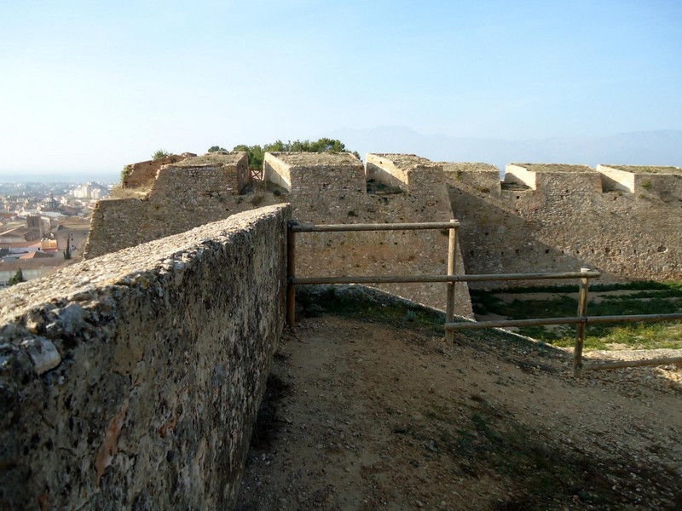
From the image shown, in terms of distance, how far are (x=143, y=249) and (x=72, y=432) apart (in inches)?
58.5

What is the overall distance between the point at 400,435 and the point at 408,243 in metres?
8.95

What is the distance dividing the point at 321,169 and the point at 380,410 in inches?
349

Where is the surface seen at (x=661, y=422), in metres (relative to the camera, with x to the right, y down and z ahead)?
(3.50, 1.82, 5.59)

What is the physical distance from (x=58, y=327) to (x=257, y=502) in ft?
7.34

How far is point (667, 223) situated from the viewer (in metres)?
16.6

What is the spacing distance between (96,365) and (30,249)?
72325mm

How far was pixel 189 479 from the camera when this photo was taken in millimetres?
2072

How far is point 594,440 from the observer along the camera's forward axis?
16.2ft

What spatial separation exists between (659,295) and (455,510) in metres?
14.7

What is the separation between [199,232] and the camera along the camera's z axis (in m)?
3.33

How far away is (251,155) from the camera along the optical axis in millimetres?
26844

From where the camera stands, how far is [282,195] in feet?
41.5

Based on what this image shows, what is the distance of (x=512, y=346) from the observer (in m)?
7.33

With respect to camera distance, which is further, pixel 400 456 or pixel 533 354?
pixel 533 354

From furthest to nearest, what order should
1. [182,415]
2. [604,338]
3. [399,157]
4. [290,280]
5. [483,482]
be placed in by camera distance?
1. [399,157]
2. [604,338]
3. [290,280]
4. [483,482]
5. [182,415]

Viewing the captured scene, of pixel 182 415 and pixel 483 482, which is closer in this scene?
pixel 182 415

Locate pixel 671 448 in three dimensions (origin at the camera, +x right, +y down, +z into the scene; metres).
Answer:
(3.26, 1.90, 5.05)

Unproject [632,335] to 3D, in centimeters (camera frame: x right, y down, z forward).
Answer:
(630, 174, 1104)

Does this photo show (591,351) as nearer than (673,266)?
Yes

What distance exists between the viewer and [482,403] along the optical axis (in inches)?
202

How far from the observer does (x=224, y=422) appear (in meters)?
2.69

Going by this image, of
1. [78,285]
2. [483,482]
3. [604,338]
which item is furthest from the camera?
[604,338]
